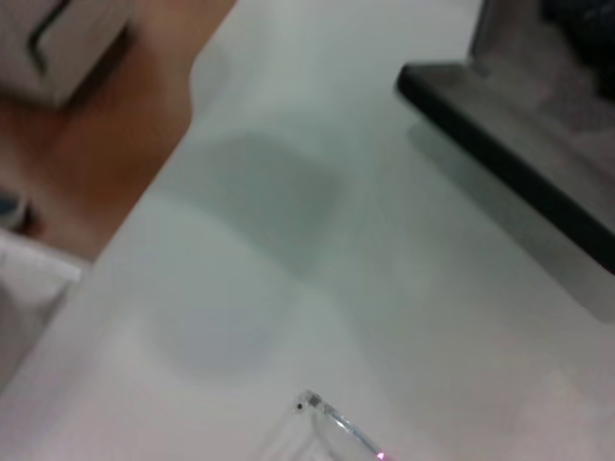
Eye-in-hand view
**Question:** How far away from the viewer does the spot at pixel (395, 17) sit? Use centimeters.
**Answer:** 43.0 centimeters

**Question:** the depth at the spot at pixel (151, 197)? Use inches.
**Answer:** 13.5 inches

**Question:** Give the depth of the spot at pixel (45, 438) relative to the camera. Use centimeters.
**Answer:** 28.2 centimeters

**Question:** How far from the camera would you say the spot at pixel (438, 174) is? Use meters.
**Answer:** 0.374 meters

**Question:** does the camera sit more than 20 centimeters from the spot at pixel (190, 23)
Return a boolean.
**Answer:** true

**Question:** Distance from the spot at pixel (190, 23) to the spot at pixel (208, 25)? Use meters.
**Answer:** 0.012 meters

